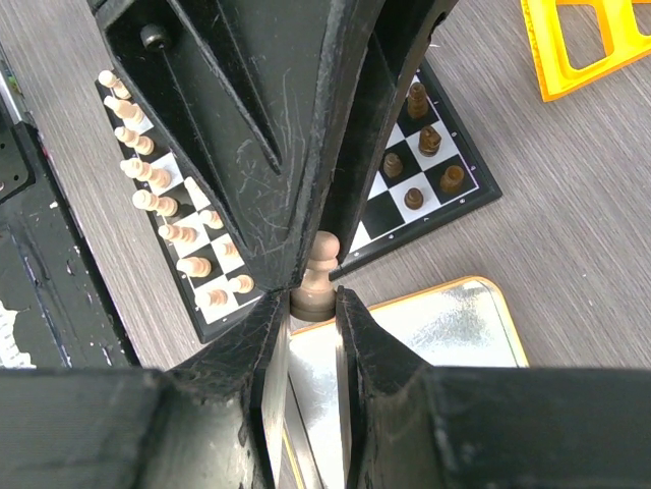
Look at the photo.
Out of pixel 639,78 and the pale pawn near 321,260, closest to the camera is the pale pawn near 321,260.
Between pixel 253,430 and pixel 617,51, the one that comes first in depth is pixel 253,430.
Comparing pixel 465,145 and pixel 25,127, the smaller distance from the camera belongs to pixel 465,145.
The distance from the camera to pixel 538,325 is 13.8 in.
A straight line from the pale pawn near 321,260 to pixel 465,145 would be 10.4 in long.
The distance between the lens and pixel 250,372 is 3.0 in.
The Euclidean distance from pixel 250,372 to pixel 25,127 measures 20.1 in.
